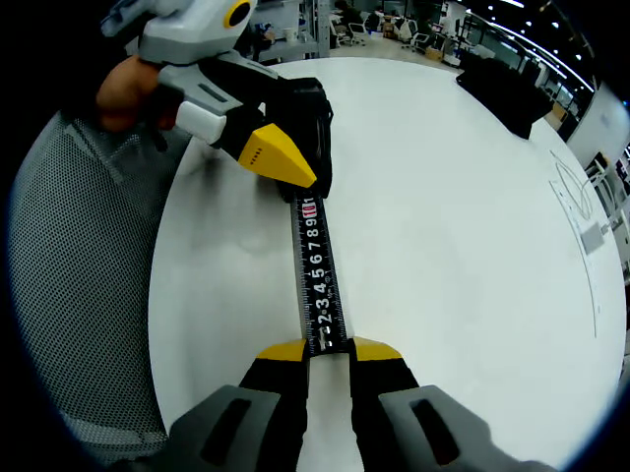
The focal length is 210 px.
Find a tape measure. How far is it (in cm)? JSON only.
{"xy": [318, 289], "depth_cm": 12.6}
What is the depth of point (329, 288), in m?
0.126
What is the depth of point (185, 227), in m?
0.167
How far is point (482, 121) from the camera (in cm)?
24.5
